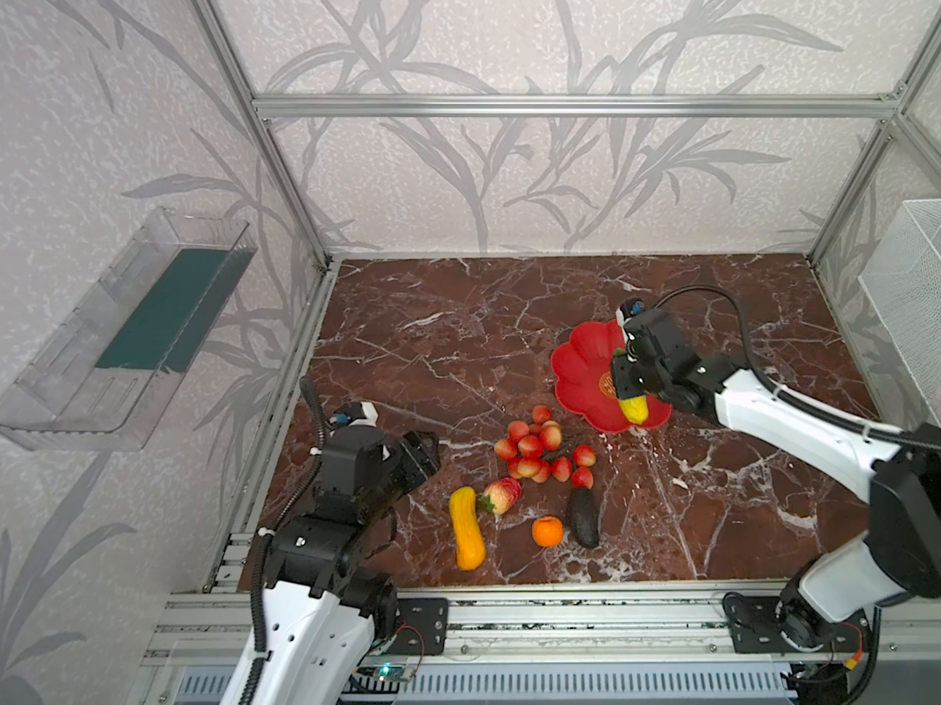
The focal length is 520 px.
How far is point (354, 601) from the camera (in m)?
0.64
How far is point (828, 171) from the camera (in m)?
1.11
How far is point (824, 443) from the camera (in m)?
0.50
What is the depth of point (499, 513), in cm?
84.4
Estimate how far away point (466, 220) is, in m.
1.21
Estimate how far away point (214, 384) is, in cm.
89.3
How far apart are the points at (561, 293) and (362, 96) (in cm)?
56.1
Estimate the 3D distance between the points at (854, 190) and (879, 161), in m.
0.08
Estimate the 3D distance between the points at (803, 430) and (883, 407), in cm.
67.7
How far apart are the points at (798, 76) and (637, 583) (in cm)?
92.2
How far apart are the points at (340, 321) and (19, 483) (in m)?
0.59
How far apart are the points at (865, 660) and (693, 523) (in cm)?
27.7
